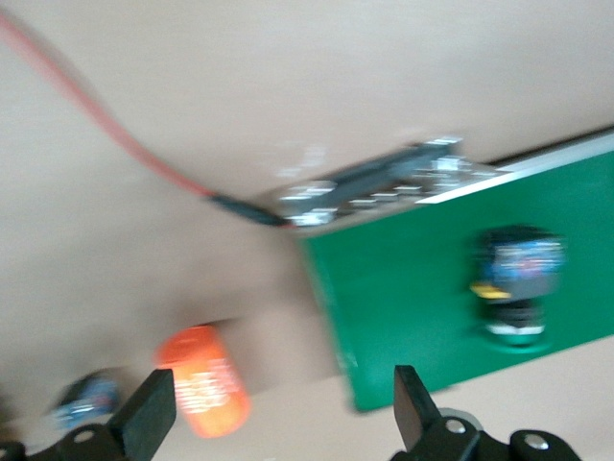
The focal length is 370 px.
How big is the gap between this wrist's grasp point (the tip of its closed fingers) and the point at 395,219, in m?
0.117

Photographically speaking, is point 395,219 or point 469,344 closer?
point 395,219

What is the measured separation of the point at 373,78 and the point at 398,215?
105 mm

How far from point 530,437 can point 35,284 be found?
33.0 centimetres

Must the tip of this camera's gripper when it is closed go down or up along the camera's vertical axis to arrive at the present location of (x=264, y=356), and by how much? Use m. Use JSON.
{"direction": "down", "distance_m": 0.048}

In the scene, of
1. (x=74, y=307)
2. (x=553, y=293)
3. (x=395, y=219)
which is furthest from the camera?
(x=74, y=307)

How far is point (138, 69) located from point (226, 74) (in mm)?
57

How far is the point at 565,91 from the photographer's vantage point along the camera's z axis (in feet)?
0.931

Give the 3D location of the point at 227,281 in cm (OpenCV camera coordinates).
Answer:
(-6.7, 3.9, 30.5)

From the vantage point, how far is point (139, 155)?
26.2 centimetres

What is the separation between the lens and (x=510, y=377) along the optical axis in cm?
38.3

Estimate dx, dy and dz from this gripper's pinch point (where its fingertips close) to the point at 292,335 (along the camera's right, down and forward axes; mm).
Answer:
(-6, 28, 167)

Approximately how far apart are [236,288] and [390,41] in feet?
0.720

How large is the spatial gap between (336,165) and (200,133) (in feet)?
0.331

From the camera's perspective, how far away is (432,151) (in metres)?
0.246

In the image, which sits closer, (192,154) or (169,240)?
(192,154)

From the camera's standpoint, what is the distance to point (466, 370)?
0.277 m

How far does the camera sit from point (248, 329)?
0.324 meters

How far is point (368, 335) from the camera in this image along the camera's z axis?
26.0 cm

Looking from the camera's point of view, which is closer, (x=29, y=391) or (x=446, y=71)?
(x=446, y=71)

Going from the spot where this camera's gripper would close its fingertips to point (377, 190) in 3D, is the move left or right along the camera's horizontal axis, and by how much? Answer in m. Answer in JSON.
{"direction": "right", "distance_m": 0.053}

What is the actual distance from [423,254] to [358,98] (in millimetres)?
120

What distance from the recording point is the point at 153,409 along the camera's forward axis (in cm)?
12.9

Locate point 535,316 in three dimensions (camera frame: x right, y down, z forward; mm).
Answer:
(162, 58, 264)

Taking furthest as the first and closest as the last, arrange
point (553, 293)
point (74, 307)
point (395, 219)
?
point (74, 307), point (553, 293), point (395, 219)

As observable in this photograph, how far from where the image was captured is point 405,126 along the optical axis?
0.912 ft

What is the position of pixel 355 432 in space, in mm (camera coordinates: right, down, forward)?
(47, 205, 383)
